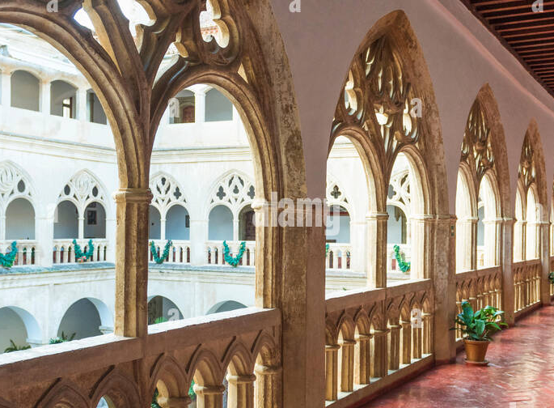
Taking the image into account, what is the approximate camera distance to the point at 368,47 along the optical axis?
667 cm

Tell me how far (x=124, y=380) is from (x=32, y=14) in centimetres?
177

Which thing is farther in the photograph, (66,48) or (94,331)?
(94,331)

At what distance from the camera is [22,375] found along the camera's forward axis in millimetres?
2900

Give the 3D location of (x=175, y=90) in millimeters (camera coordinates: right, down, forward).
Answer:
(-565, -628, 3962)

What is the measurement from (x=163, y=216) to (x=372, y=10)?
15.0 meters

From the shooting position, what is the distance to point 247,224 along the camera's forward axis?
79.5 feet

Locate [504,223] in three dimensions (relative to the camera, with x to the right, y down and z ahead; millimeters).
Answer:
(3588, 317, 10949)

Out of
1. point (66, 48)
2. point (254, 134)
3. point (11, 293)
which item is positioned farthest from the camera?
point (11, 293)

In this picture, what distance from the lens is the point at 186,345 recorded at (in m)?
3.95

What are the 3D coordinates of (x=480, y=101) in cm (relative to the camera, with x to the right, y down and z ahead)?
(291, -145, 1001)

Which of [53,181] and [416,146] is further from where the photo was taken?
[53,181]

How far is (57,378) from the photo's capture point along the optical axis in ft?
10.2

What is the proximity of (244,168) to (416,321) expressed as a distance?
12.7 m

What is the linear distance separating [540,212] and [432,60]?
26.2ft

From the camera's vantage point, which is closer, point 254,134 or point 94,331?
point 254,134

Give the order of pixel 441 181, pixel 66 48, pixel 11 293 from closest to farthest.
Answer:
pixel 66 48 < pixel 441 181 < pixel 11 293

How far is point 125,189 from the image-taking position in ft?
12.0

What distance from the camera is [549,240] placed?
14.8 metres

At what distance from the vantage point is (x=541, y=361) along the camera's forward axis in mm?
7961

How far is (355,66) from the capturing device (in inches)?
248

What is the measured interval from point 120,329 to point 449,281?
207 inches

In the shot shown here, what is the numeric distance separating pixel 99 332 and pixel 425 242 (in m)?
15.5
